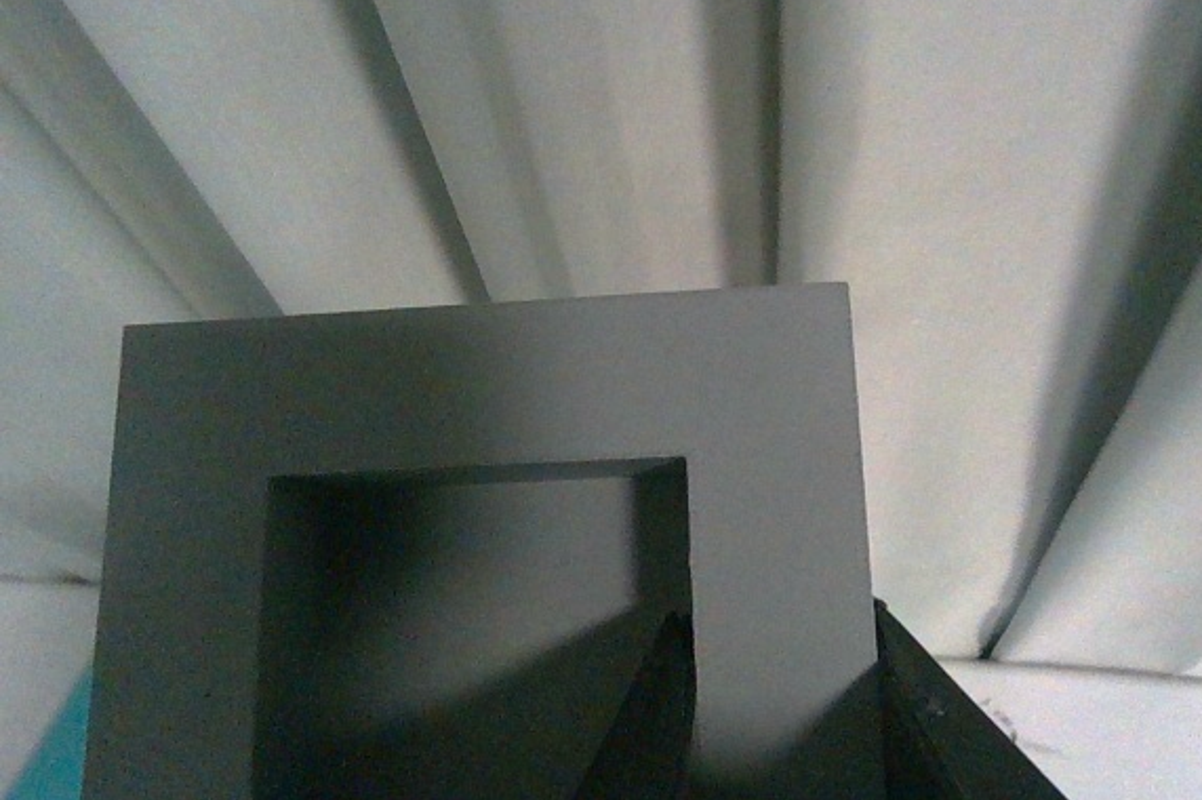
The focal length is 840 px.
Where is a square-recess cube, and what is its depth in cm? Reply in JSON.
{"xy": [409, 535], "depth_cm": 11.1}
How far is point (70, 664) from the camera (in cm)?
50.0
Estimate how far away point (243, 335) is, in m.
0.10
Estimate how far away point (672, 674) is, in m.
0.09
